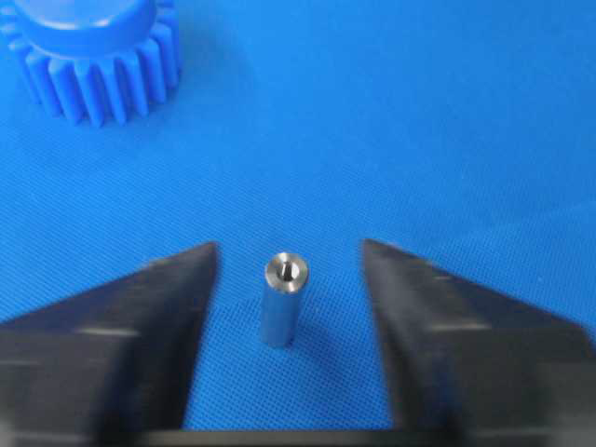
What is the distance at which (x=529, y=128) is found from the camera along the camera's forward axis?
10.03 inches

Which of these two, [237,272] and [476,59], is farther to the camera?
[476,59]

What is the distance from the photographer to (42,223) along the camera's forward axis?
21.5cm

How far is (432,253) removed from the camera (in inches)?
8.65

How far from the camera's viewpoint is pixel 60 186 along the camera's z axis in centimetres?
22.3

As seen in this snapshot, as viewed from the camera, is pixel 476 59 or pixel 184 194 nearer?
pixel 184 194

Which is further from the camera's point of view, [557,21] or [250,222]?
[557,21]

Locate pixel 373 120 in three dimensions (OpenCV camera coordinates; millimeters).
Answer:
(33, -46, 251)

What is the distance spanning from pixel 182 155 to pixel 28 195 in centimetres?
5.8

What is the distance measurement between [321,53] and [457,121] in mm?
67

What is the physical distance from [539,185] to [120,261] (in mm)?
163

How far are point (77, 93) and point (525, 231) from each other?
0.176m

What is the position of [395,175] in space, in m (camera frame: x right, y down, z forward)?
(0.040, -0.022, 0.237)

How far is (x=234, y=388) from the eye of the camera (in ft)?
0.622

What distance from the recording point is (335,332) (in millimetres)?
202

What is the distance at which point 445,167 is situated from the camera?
24.1 cm

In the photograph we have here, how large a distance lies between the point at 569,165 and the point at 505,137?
28 millimetres

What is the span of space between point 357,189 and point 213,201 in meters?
0.055

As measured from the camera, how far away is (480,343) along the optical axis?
3.27 inches

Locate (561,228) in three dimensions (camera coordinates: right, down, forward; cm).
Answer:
(10.1, -0.1, 23.0)

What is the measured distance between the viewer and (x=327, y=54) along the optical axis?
268mm

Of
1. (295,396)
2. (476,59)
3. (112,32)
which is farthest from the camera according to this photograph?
(476,59)

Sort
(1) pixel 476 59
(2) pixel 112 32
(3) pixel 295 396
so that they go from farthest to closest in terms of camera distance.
(1) pixel 476 59, (2) pixel 112 32, (3) pixel 295 396
